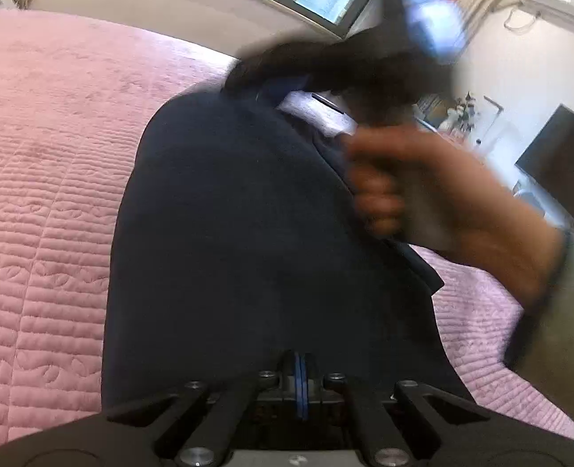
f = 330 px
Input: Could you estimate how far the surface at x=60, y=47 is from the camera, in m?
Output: 0.527
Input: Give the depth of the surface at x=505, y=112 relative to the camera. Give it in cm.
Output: 178.7
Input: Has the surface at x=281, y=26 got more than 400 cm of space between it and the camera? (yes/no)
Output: no
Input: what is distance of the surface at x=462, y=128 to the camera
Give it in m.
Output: 2.029
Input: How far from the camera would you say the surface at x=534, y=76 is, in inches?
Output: 63.5
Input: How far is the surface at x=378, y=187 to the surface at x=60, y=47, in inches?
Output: 29.7
